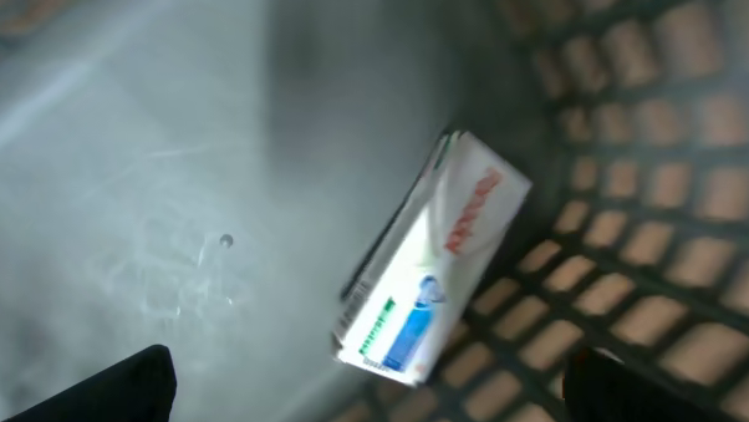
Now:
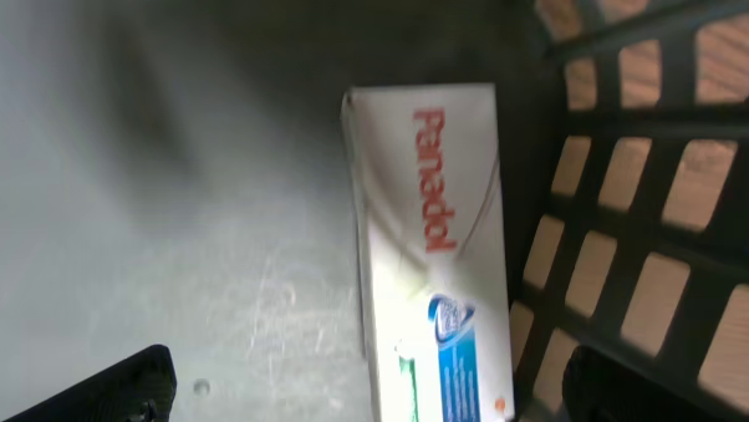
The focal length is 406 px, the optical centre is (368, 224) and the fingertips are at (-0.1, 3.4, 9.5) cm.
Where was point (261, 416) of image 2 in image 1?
[248, 288]
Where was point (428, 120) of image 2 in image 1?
[492, 176]
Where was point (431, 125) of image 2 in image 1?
[492, 179]
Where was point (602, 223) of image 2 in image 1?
[540, 293]
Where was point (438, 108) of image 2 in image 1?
[500, 174]
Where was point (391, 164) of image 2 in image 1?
[458, 185]
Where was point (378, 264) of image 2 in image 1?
[414, 234]
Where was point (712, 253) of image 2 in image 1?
[593, 328]
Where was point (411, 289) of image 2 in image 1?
[421, 261]
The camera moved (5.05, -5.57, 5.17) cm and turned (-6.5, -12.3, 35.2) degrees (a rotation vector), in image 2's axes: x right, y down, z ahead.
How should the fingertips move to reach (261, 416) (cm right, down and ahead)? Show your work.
In image 1: (248, 288)
Lens distortion: small
Corrected for the turn = (248, 288) rotated by (6.5, 12.3, -35.2) degrees = (377, 272)
Disparity in y = 272 - 416 = -144 px
Pixels from centre = 272 - 224 = 48 px
Depth = (focal length × move down - pixels from centre × move ahead) / disparity = (406 × (-5.57) - 48 × 5.17) / (-144) = (-2261.42 - 248.16) / (-144) = -2509.58 / (-144) = 17.4 cm
Right of the camera = (x - centre x) × depth / focal length = (261 - 368) × 17.4 / 406 = -4.6 cm
Down from the camera = (y - centre y) × depth / focal length = (416 - 224) × 17.4 / 406 = 8.2 cm
Offset = (right, down, depth) - fingertips = (-4.6, 8.2, 17.4) - (-0.1, 3.4, 9.5) = (-4.5, 4.8, 7.9) cm
If I closed now, would that point be between the fingertips? no
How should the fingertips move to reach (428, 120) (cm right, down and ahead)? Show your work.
In image 1: (492, 176)
Lens distortion: small
Corrected for the turn = (492, 176) rotated by (6.5, 12.3, -35.2) degrees = (522, 26)
Disparity in x = 522 - 428 = 94 px
Pixels from centre = 522 - 368 = 154 px
Depth = (focal length × move right - pixels from centre × move ahead) / disparity = (406 × 5.05 - 154 × 5.17) / 94 = (2050.3 - 796.18) / 94 = 1254.12 / 94 = 13.3 cm
Right of the camera = (x - centre x) × depth / focal length = (428 - 368) × 13.3 / 406 = 2.0 cm
Down from the camera = (y - centre y) × depth / focal length = (120 - 224) × 13.3 / 406 = -3.4 cm
Offset = (right, down, depth) - fingertips = (2.0, -3.4, 13.3) - (-0.1, 3.4, 9.5) = (2.1, -6.8, 3.8) cm
If I closed now, would that point be between the fingertips? no
